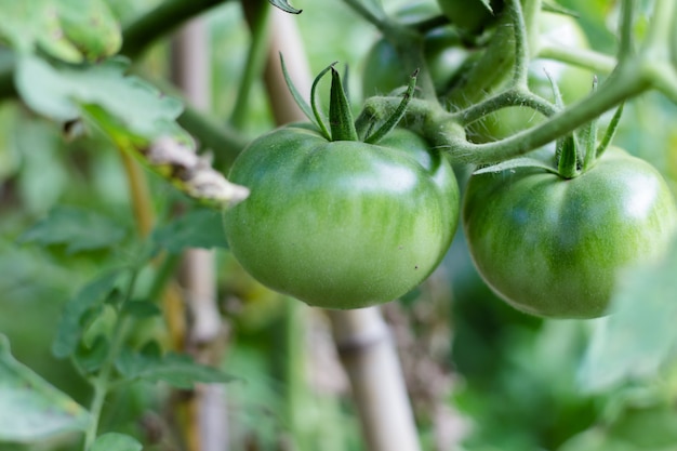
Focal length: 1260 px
In the real world, the longest dimension of the wilted leaf tip is about 29 mm.
Of the green leaf at pixel (101, 92) and the tomato calyx at pixel (345, 113), the lower depth value goes to the green leaf.
The longest visible dimension of the large green tomato at pixel (341, 216) is 73 mm.
Along the camera's viewing axis, the wilted leaf tip is 350 mm out.
The large green tomato at pixel (341, 216) appears at a camera distance of 390 mm.
